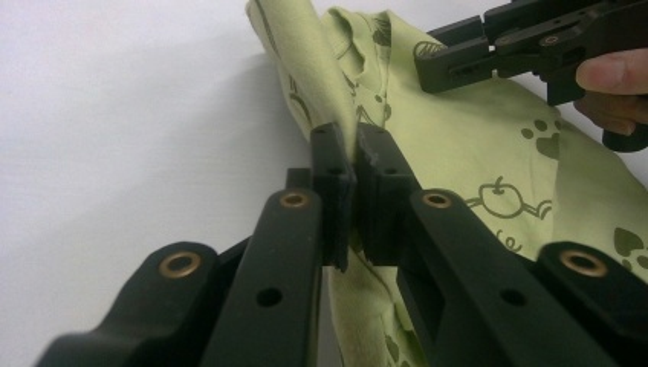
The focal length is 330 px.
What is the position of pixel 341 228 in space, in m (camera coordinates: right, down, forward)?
(0.005, 0.012, 0.090)

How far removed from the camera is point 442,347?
6.5cm

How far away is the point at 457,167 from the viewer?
6.82 inches

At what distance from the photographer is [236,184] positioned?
0.148 meters

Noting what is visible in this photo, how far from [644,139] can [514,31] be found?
0.100m

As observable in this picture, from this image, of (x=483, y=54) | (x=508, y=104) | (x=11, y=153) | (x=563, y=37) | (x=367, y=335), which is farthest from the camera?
(x=508, y=104)

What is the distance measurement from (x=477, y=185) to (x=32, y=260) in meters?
0.190

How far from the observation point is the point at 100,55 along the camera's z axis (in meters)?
0.159

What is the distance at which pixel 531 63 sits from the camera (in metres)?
0.164

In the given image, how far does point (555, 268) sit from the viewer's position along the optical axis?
0.061m

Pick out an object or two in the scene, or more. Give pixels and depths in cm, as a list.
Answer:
- green cloth (489, 167): 17.7 cm

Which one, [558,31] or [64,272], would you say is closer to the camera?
[64,272]

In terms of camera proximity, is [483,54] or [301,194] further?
[483,54]

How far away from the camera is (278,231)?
0.226 feet

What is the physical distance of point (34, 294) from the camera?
0.108 m

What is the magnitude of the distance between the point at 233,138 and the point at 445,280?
0.124 meters

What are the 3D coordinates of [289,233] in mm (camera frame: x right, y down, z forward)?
(-7, 10, 69)
